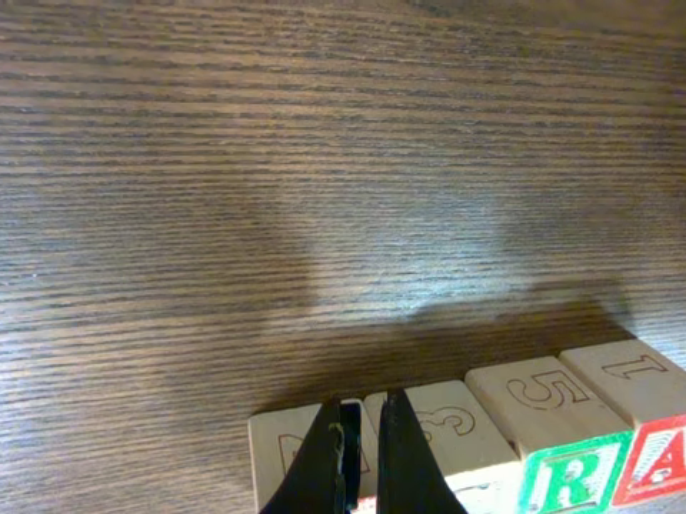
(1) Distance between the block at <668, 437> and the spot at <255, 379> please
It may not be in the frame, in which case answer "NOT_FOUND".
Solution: around 10.3 cm
